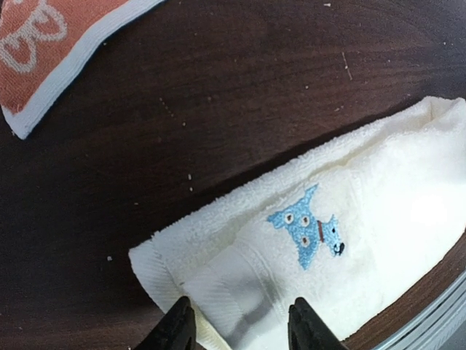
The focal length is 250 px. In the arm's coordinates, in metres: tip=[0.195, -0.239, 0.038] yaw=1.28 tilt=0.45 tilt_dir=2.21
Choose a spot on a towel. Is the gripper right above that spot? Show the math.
Towel: pixel (379, 190)
Where the gripper would land: (240, 306)
Offset right in the image: about 0.086 m
Offset up in the image: about 0.047 m
Image right, in the arm's axes = (cos(yaw), sin(yaw)) = (cos(1.28), sin(1.28)) = (0.287, 0.958)
Image up, in the arm's axes = (-sin(yaw), cos(yaw)) = (-0.958, 0.287)
Move = offset right * image right + offset up * image up = 0.086 * (0.287, 0.958) + 0.047 * (-0.958, 0.287) = (-0.020, 0.096) m
Target = tip + move = (0.195, -0.239) + (-0.020, 0.096) = (0.175, -0.143) m
Length of the move = sqrt((-0.020)^2 + 0.096^2) = 0.098 m
Lined up (within 0.02 m)? 0.098 >= 0.02, so no
